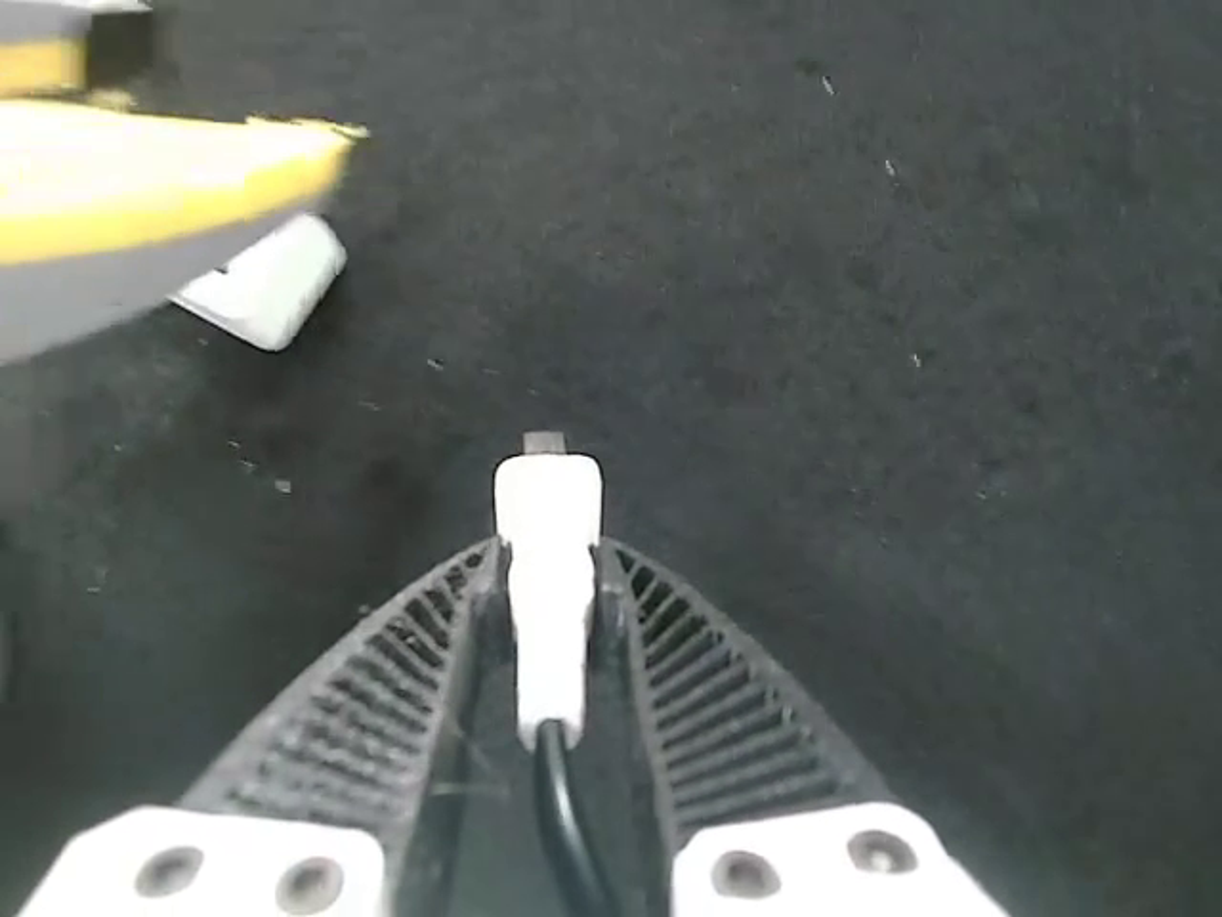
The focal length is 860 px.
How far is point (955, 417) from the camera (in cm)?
18.1
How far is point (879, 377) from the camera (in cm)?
18.4
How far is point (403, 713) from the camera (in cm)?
9.2
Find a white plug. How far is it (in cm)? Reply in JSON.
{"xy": [260, 297], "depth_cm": 18.4}
